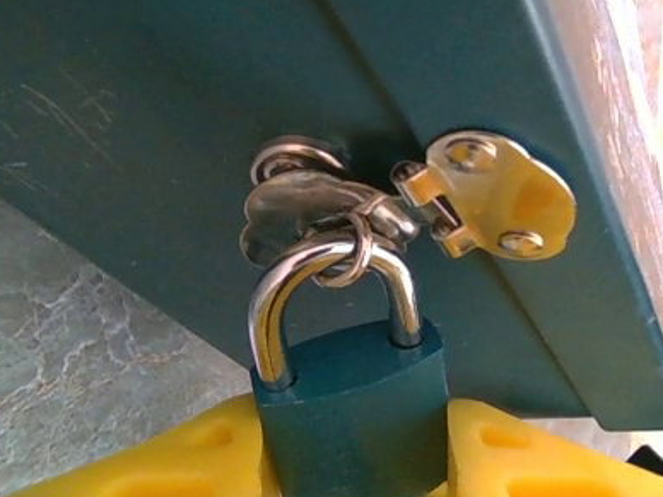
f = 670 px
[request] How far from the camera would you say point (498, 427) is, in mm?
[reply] 84 millimetres.
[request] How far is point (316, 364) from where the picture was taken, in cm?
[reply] 8.3 centimetres.
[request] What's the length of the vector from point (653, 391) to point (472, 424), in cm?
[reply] 4.4 centimetres.
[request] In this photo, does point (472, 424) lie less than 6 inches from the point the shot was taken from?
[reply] Yes.
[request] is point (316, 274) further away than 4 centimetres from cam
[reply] Yes.
